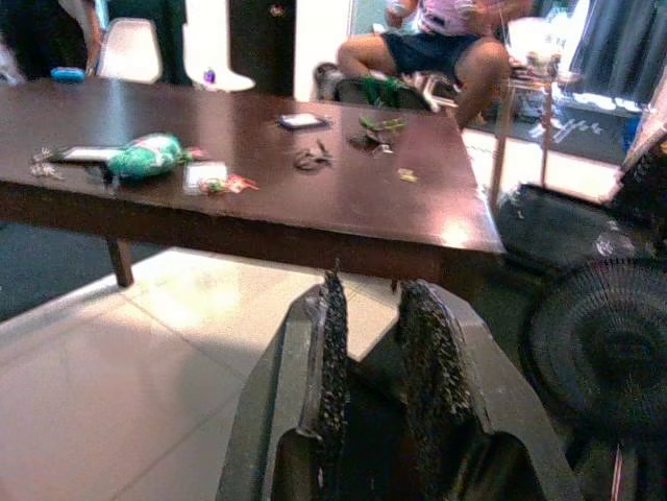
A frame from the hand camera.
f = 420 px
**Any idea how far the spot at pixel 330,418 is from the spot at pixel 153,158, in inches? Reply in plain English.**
The vector from the spot at pixel 330,418 to the spot at pixel 153,158 has a length of 23.7 inches.

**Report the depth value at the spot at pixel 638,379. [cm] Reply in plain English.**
The estimated depth of the spot at pixel 638,379 from the camera is 67.1 centimetres.

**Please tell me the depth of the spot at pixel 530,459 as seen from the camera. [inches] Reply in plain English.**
From the viewpoint of this photo, the spot at pixel 530,459 is 2.6 inches away.

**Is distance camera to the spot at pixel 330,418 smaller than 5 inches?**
Yes.

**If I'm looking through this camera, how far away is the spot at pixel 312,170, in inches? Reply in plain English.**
The z-distance from the camera to the spot at pixel 312,170 is 26.9 inches.

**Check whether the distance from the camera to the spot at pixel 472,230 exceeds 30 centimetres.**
Yes.

